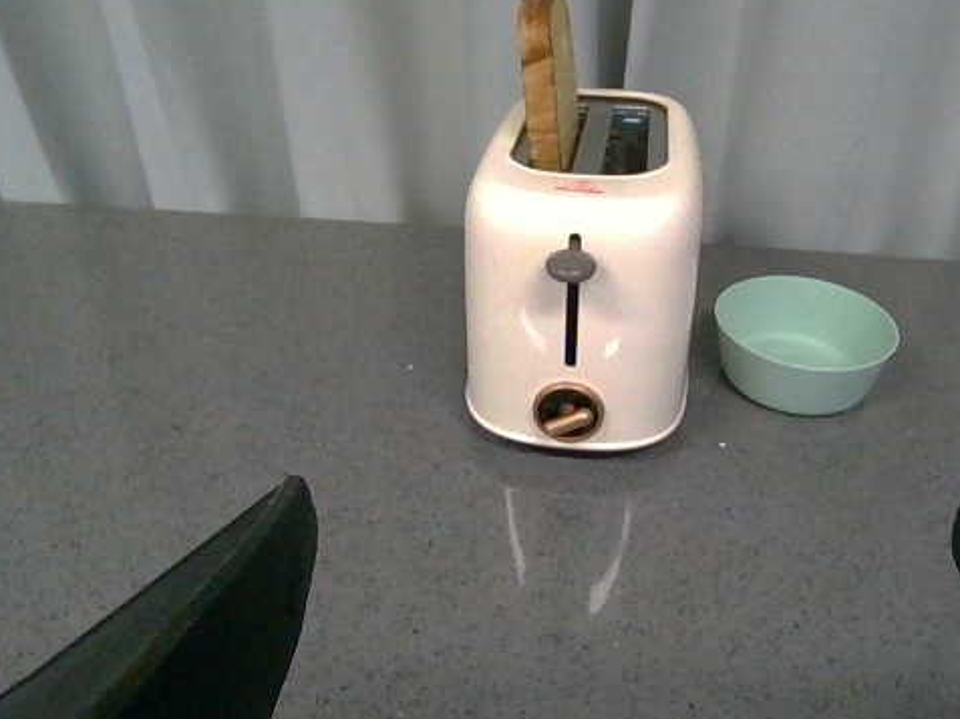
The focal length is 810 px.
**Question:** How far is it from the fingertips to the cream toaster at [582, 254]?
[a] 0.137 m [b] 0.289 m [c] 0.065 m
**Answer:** b

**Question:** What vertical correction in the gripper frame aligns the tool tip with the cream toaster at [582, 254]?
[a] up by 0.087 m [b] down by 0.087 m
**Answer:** b

